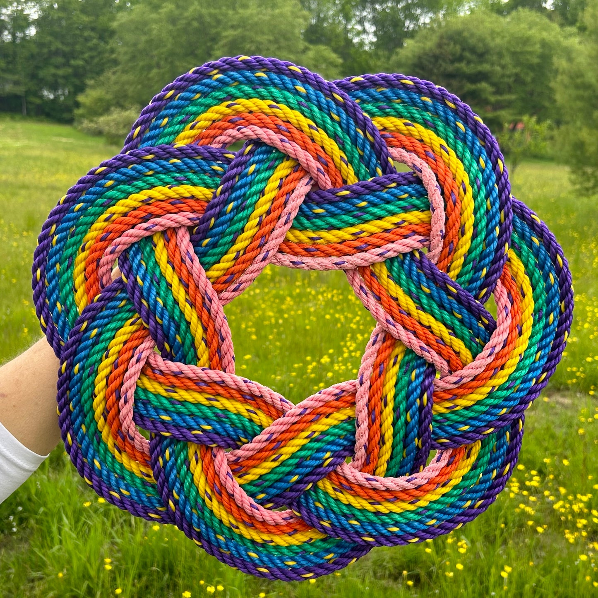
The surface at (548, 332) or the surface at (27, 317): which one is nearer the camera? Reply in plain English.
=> Pretty sure it's the surface at (548, 332).
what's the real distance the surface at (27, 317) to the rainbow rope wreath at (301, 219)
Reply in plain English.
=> About 0.315 m, straight-line.
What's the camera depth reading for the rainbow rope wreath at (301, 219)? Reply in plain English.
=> The rainbow rope wreath at (301, 219) sits about 0.676 m away.
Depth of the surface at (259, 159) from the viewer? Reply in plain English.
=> That's 0.676 m.
